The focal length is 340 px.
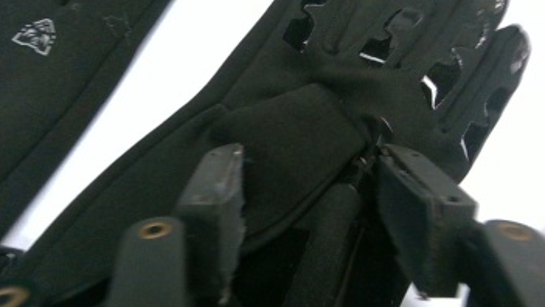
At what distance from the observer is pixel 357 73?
0.396 ft

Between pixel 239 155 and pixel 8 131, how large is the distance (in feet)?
0.281

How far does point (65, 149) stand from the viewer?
12.2cm

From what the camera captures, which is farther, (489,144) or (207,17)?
(207,17)

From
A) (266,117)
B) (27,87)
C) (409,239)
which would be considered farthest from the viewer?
(27,87)

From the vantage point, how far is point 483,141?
12.0 cm

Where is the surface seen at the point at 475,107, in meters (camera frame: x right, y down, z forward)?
(0.072, -0.016, 0.117)

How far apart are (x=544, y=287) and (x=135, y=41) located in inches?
5.89

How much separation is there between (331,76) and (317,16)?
30 millimetres

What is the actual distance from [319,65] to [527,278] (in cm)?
9.6

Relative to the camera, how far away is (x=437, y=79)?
0.113 meters

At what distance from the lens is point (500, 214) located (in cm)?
11.4

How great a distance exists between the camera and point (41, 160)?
118 mm

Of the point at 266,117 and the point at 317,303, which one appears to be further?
the point at 266,117

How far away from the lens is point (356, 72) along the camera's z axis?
4.83 inches

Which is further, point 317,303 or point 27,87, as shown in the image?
point 27,87

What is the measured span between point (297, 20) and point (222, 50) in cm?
3.3

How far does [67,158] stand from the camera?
0.400 feet

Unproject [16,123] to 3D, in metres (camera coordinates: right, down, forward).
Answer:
(-0.088, -0.010, 0.118)

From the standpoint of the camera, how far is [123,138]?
0.411 ft

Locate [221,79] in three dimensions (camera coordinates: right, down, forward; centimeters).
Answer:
(-1.9, -2.8, 12.7)

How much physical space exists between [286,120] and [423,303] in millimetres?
70

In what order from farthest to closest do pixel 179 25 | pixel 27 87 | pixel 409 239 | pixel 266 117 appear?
pixel 179 25 > pixel 27 87 > pixel 266 117 > pixel 409 239
